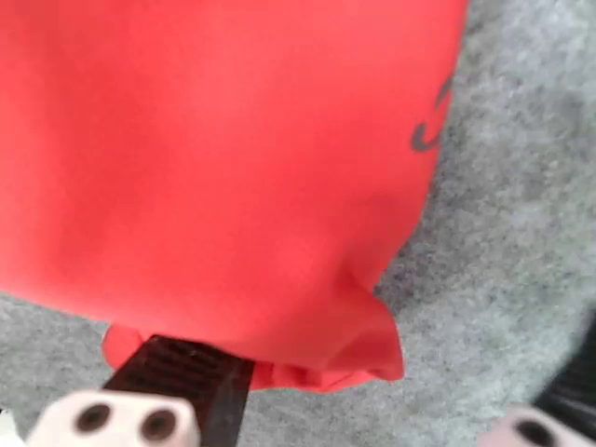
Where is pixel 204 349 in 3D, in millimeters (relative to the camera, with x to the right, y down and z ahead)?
(-20, 30, 95)

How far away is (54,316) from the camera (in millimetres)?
154

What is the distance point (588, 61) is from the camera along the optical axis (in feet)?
0.304

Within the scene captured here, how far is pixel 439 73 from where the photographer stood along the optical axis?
0.299 feet

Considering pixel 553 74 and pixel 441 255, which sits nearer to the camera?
pixel 553 74

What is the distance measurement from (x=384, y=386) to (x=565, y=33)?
0.432 ft

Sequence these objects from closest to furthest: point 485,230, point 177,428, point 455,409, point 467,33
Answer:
point 177,428 < point 467,33 < point 485,230 < point 455,409

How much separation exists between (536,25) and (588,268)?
7.5cm

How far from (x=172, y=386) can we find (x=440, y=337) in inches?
3.90

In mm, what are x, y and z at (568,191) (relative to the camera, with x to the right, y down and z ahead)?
(72, -7, 111)

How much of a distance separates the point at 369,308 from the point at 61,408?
2.68 inches

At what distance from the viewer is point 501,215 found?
0.382 ft

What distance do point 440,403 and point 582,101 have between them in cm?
12.5

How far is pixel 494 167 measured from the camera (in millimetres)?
108

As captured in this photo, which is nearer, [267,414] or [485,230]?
[485,230]

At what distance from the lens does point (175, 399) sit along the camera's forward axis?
8.0cm

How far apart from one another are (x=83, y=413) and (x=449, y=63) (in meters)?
0.098

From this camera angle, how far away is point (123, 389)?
8.0cm

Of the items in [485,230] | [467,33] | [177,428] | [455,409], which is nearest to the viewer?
[177,428]

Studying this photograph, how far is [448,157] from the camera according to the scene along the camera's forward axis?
108 millimetres

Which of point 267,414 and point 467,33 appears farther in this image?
point 267,414

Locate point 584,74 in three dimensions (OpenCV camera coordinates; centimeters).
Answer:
(6.5, -3.2, 9.4)

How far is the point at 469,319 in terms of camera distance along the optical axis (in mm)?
141
